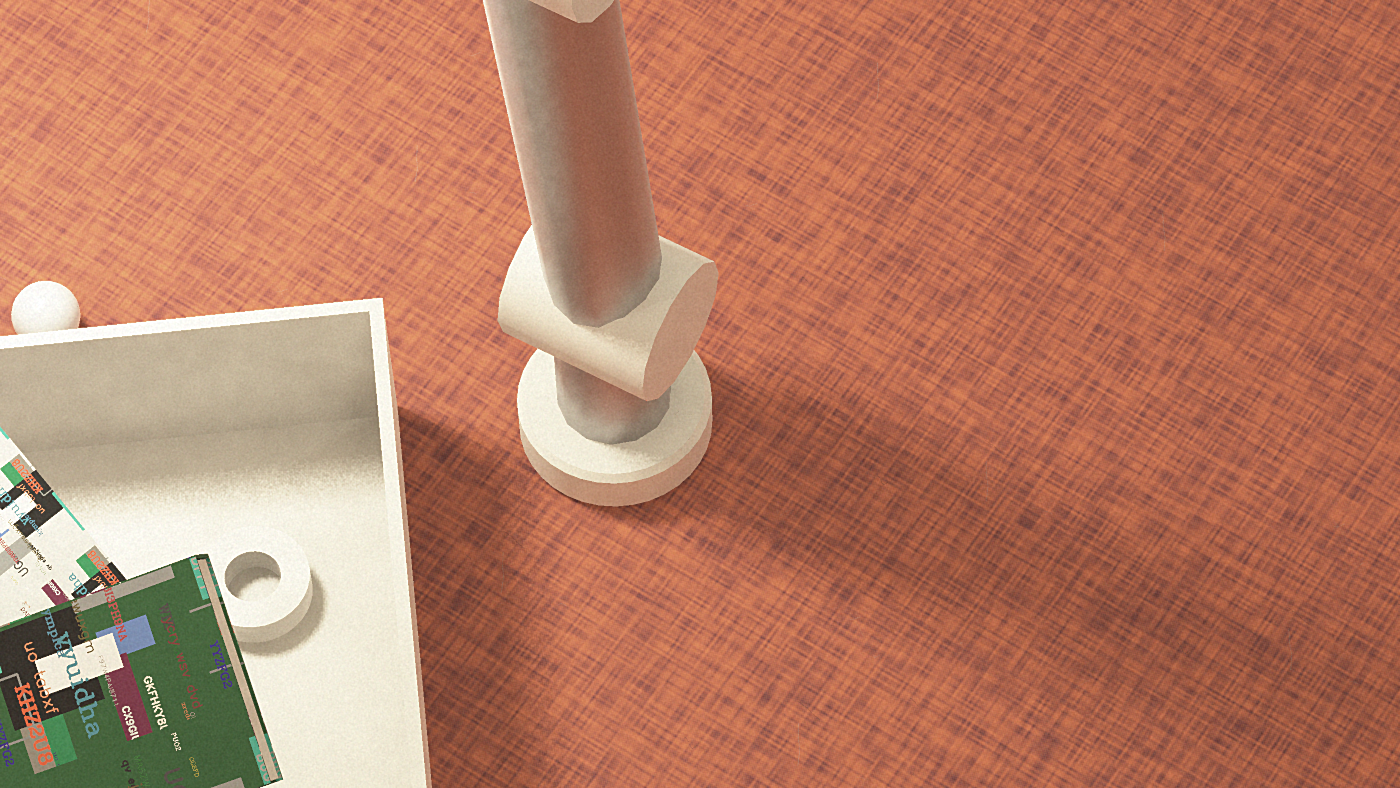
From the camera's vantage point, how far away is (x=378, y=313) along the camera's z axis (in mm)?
2630

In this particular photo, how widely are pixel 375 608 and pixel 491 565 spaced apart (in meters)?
0.07

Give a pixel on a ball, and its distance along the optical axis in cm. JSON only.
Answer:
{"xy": [45, 309], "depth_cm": 273.0}

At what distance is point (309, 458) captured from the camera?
2718 mm

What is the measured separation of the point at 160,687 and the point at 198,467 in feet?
0.90

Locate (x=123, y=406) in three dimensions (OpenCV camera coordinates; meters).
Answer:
(-0.328, 0.007, 2.690)

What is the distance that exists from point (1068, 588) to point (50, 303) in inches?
23.96

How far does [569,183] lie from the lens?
2.41 metres

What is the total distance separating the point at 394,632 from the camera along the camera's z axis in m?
2.66

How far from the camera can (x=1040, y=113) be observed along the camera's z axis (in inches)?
111.57

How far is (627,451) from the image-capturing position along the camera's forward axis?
2.68 meters

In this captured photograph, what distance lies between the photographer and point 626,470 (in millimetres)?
2675

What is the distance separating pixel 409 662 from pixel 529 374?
24.9 cm

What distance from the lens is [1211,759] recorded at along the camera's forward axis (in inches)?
103.04

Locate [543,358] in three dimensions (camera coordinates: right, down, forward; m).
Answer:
(-0.090, -0.020, 2.712)
